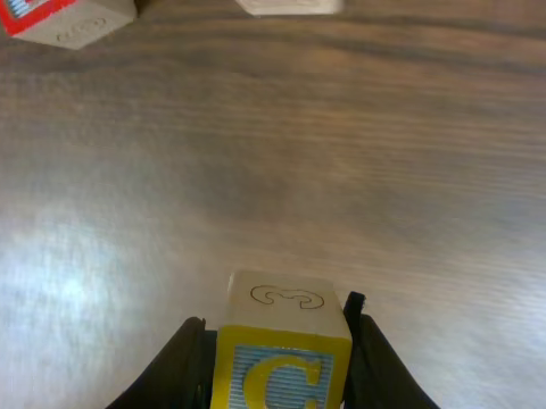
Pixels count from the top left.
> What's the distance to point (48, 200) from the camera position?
15.8 cm
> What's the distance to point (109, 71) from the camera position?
13.8 cm
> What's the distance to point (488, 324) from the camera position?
14.2 cm
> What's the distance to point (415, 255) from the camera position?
13.9 cm
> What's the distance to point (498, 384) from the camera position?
14.8 cm
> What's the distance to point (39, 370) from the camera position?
18.9 cm
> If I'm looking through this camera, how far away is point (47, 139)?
15.0 cm
